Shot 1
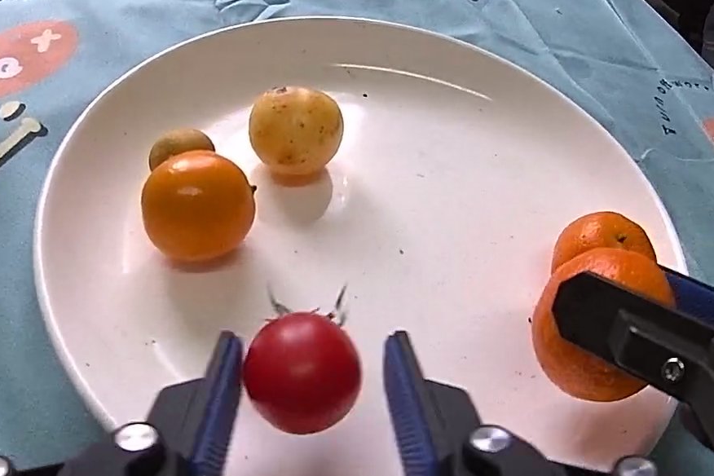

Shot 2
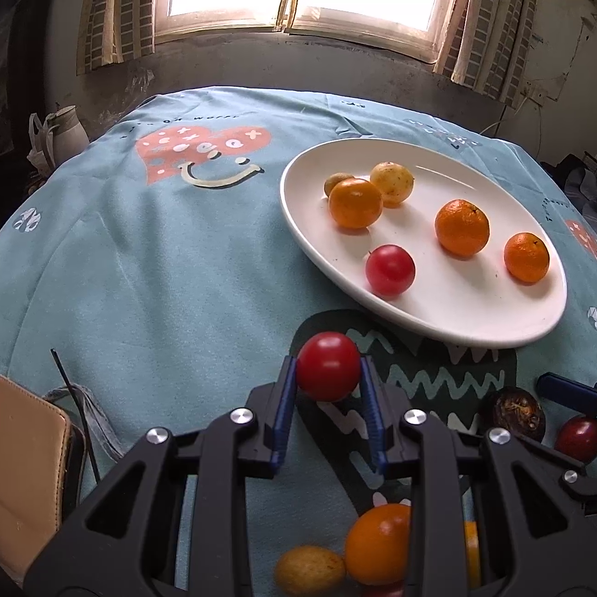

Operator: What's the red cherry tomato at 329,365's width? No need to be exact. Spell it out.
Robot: Three centimetres.
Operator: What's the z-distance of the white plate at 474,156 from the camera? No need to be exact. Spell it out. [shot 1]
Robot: Twenty-three centimetres.
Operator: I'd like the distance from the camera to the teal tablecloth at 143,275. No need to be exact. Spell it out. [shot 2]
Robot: Fifteen centimetres.
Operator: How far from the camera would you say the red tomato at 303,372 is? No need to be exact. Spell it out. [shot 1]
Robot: Eleven centimetres.
